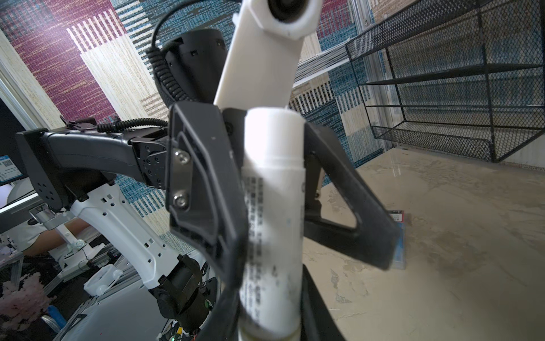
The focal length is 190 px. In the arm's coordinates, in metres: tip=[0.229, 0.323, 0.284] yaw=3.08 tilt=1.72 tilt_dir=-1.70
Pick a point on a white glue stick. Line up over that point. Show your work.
White glue stick: at (273, 167)
Where the gripper would land: (267, 277)
Offset right in the image ≈ 0.025 m
Offset up in the image ≈ -0.014 m, after correcting for the viewing angle (in raw pixels, the point is above the landing spot)
Image right, in the arm's axes = (cos(yaw), sin(yaw)) = (cos(3.08), sin(3.08)) = (-0.998, 0.062)
Image up, in the arm's axes = (-sin(yaw), cos(yaw)) = (-0.062, -0.998)
Move = offset right · image right + offset up · image up = 0.025 · (-0.998, 0.062) + (-0.014) · (-0.062, -0.998) = (-0.024, 0.016) m
Goal = tip + move = (0.229, 0.323) + (-0.024, 0.016) = (0.205, 0.339) m
Distance to move = √((-0.024)² + 0.016²) = 0.029 m
Lined up before moving (within 0.02 m)? 0.029 ≥ 0.02, so no
